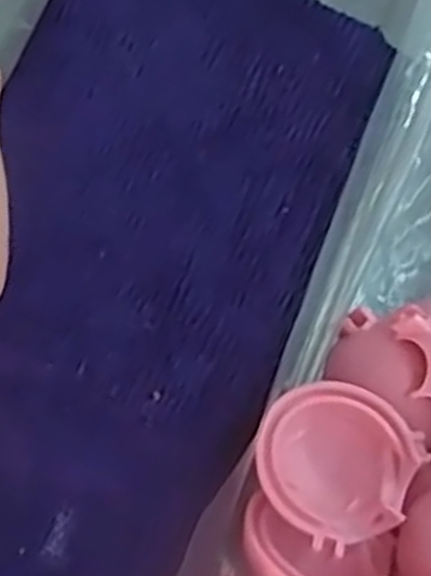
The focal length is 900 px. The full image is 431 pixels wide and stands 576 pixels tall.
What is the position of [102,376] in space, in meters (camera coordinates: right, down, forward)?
(-0.022, 0.017, 0.176)

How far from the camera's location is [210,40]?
7.61 inches

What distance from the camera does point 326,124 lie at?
19.3cm

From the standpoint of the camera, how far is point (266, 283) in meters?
0.18

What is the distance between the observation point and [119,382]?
0.578ft

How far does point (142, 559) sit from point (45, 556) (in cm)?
1.8

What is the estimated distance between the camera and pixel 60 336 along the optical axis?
0.580ft

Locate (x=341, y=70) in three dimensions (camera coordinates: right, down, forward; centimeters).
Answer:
(2.7, -4.7, 19.6)

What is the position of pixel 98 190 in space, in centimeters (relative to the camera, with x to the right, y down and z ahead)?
(-2.4, -2.0, 18.3)

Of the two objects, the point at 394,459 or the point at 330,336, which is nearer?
the point at 394,459

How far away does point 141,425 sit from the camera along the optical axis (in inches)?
6.90

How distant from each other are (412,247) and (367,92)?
0.114 ft

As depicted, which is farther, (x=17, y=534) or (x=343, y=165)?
(x=343, y=165)

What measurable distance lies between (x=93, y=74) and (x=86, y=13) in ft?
0.04

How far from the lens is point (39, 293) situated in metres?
0.18

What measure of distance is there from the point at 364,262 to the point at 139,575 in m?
0.08

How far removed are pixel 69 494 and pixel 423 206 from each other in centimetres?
9.8

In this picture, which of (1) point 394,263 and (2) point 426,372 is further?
(1) point 394,263

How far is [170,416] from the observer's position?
17.6cm

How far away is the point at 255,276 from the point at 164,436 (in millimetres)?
37

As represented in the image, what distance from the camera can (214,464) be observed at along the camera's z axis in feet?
0.58
